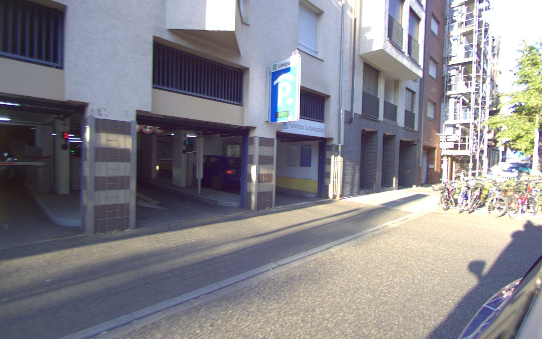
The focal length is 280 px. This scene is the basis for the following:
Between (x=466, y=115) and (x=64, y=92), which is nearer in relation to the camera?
(x=64, y=92)

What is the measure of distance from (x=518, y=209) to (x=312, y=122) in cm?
648

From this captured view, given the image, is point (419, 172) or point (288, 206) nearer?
point (288, 206)

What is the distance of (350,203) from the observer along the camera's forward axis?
9642 millimetres

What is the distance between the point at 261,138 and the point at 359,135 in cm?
577

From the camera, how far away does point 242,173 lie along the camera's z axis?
824 centimetres

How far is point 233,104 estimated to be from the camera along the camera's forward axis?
24.1 ft

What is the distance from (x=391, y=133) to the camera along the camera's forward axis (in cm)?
1515

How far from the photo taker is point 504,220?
747 centimetres

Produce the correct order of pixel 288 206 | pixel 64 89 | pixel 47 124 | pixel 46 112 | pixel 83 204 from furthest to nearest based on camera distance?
pixel 47 124 → pixel 288 206 → pixel 46 112 → pixel 83 204 → pixel 64 89

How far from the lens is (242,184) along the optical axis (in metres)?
8.20

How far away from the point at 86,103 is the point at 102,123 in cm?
42

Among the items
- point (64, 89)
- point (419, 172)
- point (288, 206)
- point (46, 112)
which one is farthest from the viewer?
point (419, 172)

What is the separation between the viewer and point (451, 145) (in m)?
20.2

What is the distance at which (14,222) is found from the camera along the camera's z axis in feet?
18.7

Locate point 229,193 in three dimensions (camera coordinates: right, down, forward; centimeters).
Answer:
(-136, 92, 994)

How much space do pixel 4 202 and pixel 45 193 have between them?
978mm

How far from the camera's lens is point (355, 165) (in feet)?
38.7

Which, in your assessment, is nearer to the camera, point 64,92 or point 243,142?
point 64,92

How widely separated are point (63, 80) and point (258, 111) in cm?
438

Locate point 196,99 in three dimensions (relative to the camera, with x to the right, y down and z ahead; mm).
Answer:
(-1671, -1506, 6560)

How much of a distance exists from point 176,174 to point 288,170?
4.81m

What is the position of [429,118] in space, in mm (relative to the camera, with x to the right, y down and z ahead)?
(10616, -3012, 18393)
